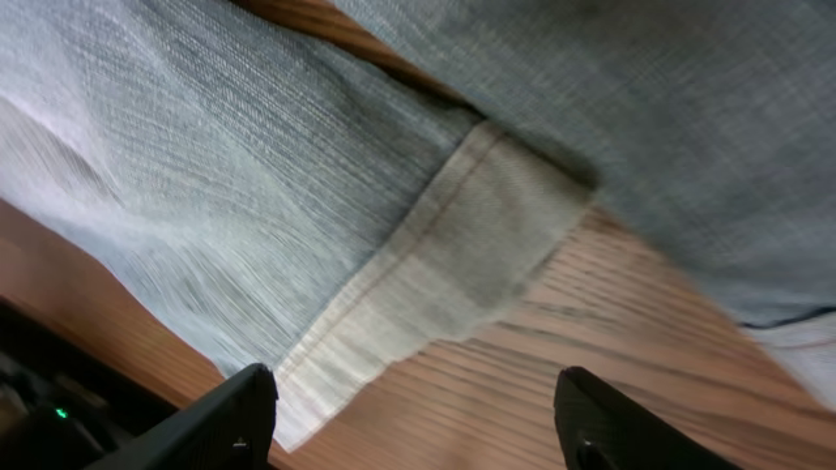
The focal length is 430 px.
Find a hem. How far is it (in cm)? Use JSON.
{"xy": [431, 282], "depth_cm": 14.6}
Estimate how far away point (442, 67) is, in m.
0.114
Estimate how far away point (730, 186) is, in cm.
9.9
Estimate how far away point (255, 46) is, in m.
0.133
